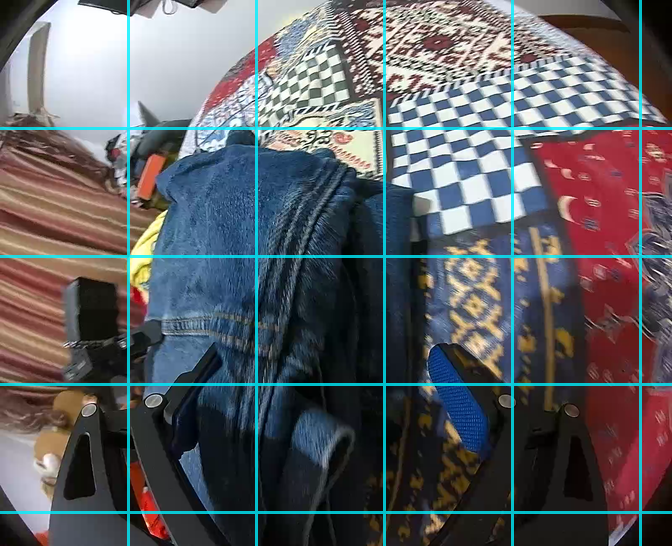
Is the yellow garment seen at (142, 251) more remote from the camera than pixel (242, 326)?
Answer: Yes.
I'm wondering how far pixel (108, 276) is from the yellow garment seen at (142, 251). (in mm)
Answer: 1358 mm.
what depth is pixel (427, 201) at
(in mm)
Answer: 139 mm.
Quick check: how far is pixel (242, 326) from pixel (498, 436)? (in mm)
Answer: 95 mm.
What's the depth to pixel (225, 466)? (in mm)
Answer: 76 mm.
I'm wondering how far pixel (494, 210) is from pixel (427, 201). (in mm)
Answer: 41 mm.
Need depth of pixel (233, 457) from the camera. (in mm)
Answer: 78 mm.
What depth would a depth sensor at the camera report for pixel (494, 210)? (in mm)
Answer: 109 mm.
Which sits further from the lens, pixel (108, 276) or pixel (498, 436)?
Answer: Pixel (108, 276).
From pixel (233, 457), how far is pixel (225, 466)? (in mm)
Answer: 6 mm.
